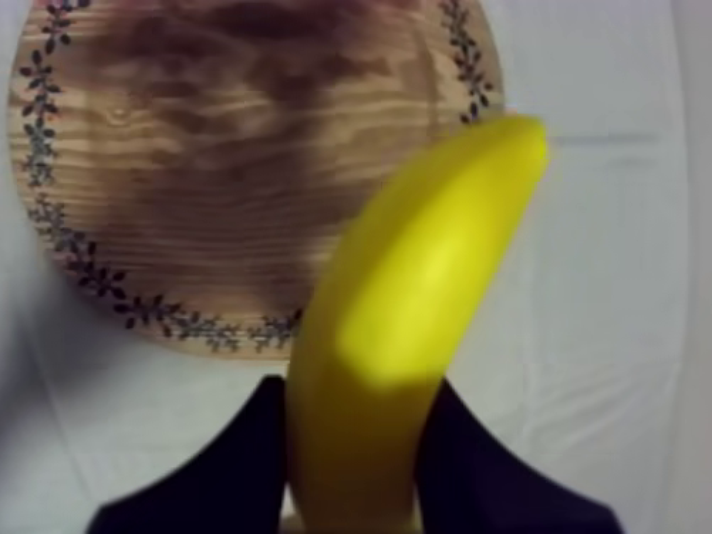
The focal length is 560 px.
Of the spot at pixel (80,355) and the spot at pixel (660,135), which is a longer way from the camera? -> The spot at pixel (660,135)
How far off is the bare board at (252,158) from whoever took this picture? (in cm) -> 30.7 cm
Which has the lower depth value, the spot at pixel (290,171) or the spot at pixel (23,110)? -> The spot at pixel (23,110)
Camera distance of the spot at pixel (175,46)? (in cm) -> 28.0 cm
What's the distance to the spot at pixel (344,50) from the camera position? (in cm) -> 31.1 cm
What's the spatial distance between the bare board at (252,158) and the spot at pixel (141,345)? (in cm) -> 12.8 cm
